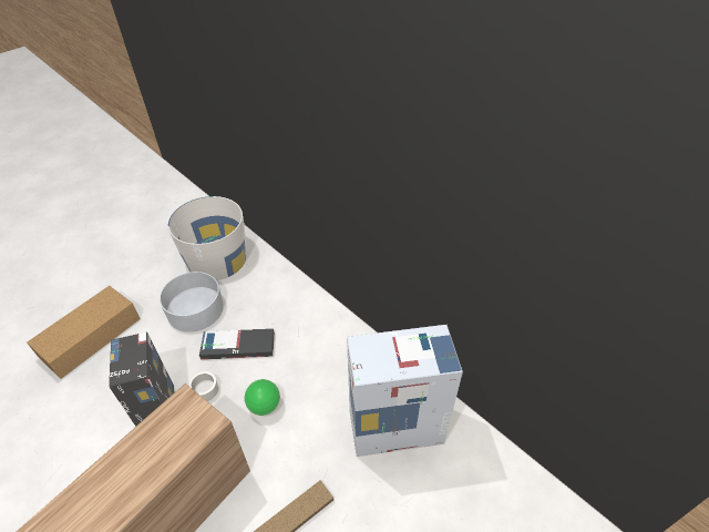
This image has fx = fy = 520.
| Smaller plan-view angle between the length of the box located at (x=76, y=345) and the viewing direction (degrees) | 38° |
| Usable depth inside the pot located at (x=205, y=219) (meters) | 0.069 m |
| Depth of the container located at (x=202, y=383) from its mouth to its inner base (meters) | 0.013 m |
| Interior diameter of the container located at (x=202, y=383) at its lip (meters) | 0.026 m |
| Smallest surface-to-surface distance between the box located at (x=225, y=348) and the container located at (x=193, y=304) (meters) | 0.012 m |
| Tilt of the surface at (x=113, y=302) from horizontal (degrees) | 0° |
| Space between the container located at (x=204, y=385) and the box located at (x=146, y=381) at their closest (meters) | 0.021 m |
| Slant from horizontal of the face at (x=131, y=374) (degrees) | 1° |
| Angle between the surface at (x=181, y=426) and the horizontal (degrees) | 0° |
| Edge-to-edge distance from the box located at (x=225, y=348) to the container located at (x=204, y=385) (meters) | 0.029 m |
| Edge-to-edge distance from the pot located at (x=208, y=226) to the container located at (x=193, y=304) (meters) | 0.011 m |
